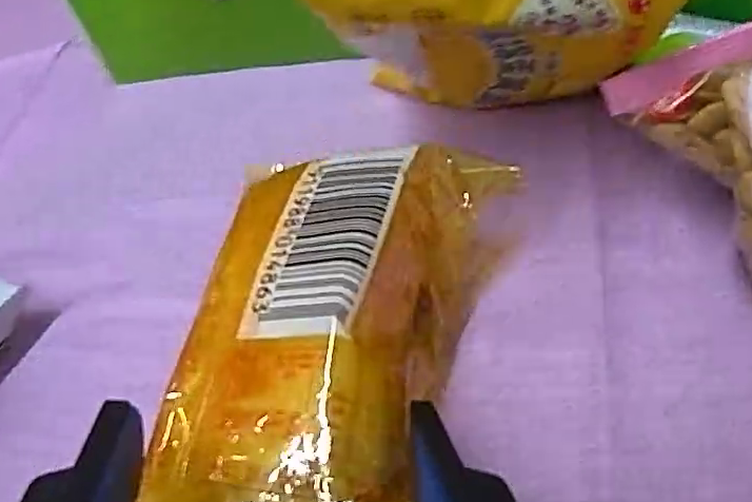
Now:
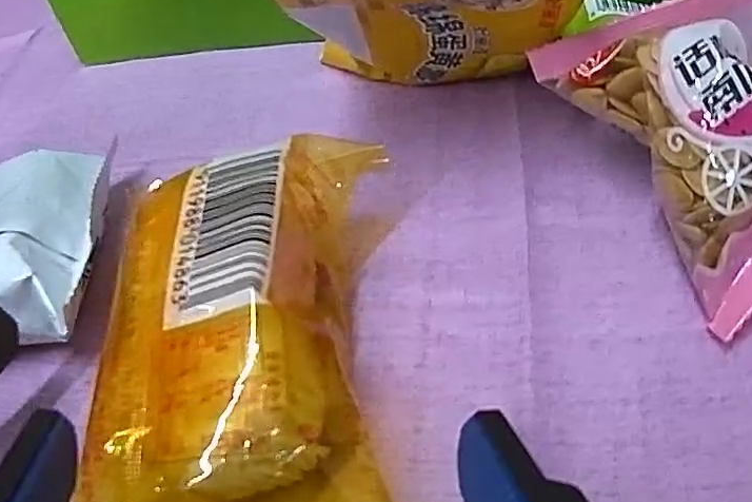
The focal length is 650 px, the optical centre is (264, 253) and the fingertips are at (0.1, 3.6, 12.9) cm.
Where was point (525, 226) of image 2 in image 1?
[598, 273]
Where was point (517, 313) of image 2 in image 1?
[590, 373]
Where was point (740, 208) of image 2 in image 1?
out of view
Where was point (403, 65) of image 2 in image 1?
[465, 90]
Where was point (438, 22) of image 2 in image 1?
[507, 48]
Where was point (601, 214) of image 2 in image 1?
[677, 258]
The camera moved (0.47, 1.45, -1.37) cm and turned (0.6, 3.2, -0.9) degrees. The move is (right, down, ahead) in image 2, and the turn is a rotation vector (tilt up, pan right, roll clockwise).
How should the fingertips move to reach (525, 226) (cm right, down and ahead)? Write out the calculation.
Match in image 1: (598, 273)
Lens distortion: large, but it has little effect on this depth
Corrected for the turn = (598, 273) rotated by (-0.6, -3.2, 0.9) degrees = (553, 284)
Shift in y = 284 - 226 = 58 px
Pixels from centre = 284 - 253 = 31 px
Depth = (focal length × move down - pixels from centre × move ahead) / shift = (650 × 1.45 - 31 × (-1.37)) / 58 = (942.5 - (-42.47)) / 58 = 984.97 / 58 = 17.0 cm
Right of the camera ≈ 7.2 cm
Down from the camera ≈ -0.8 cm
Offset = (right, down, depth) - fingertips = (7.2, -0.8, 17.0) - (0.1, 3.6, 12.9) = (7.1, -4.4, 4.1) cm
Would closing now pinch that exact spot? no
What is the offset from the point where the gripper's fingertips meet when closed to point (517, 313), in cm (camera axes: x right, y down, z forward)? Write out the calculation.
Match in image 1: (590, 373)
Lens distortion: too large to triangulate
Depth ≈ 14.7 cm
Right of the camera ≈ 6.1 cm
Down from the camera ≈ 1.4 cm
Offset = (right, down, depth) - fingertips = (6.1, 1.4, 14.7) - (0.1, 3.6, 12.9) = (6.0, -2.2, 1.8) cm
Would closing now pinch that exact spot? no
